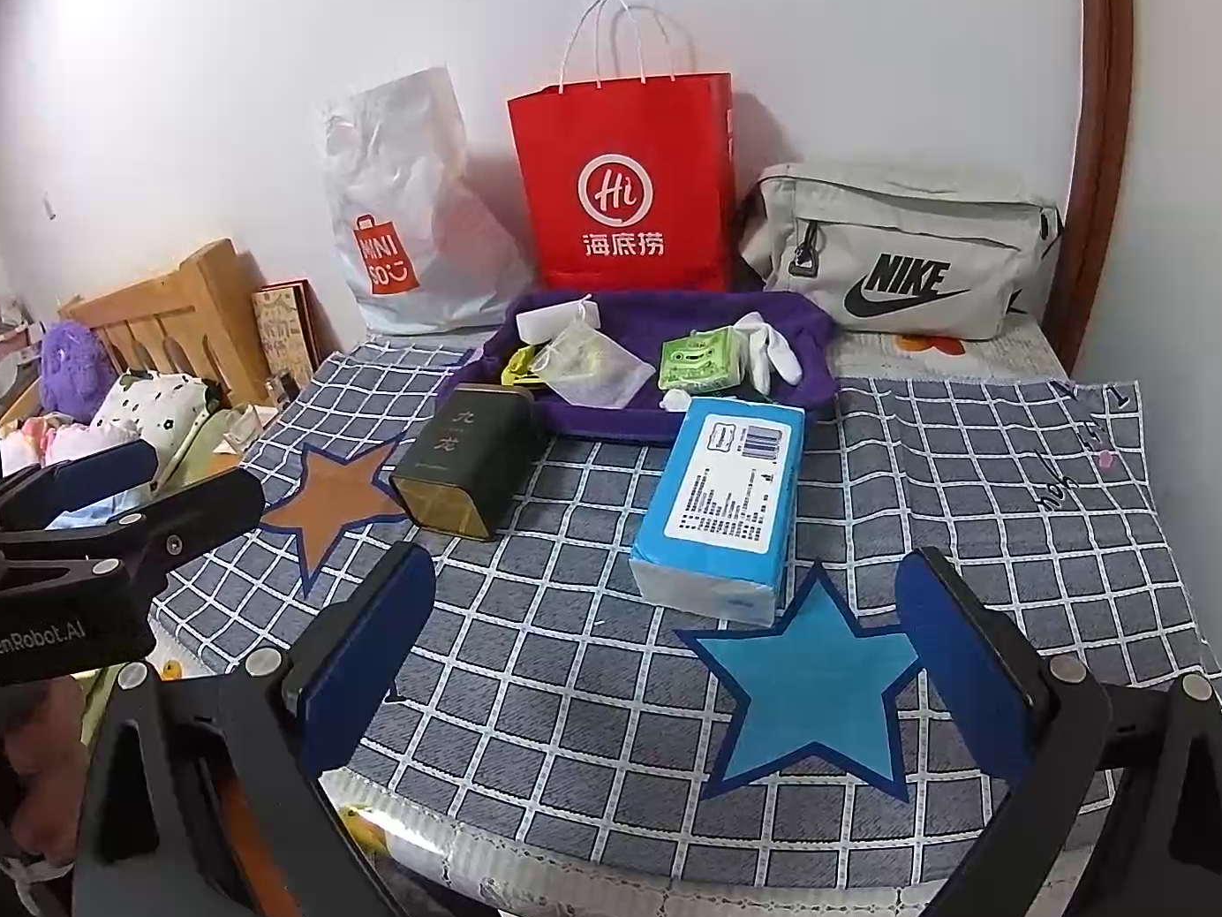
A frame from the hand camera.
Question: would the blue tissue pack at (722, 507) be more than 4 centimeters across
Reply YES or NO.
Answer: YES.

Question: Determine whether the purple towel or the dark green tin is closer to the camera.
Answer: The dark green tin.

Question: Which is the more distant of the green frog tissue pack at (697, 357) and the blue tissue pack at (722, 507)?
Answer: The green frog tissue pack.

